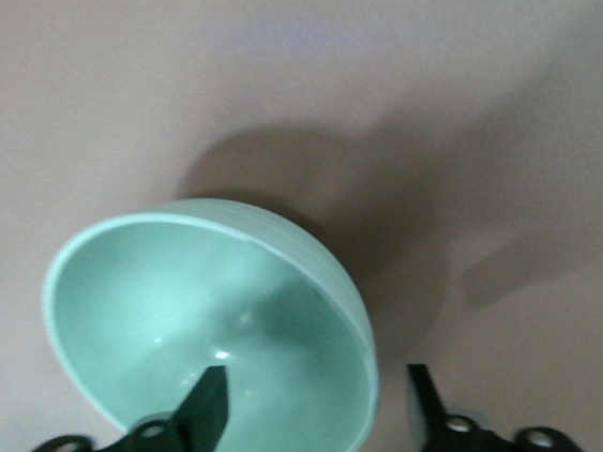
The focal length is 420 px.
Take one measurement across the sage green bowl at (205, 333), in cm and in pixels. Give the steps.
True span ≈ 12.7 cm
Edges: (58, 253), (376, 409)
Span in the image = √((376 − 58)² + (409 − 253)²) = 354 px
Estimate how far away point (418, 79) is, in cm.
14.7
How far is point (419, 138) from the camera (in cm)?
15.7
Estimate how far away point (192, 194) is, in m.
0.188
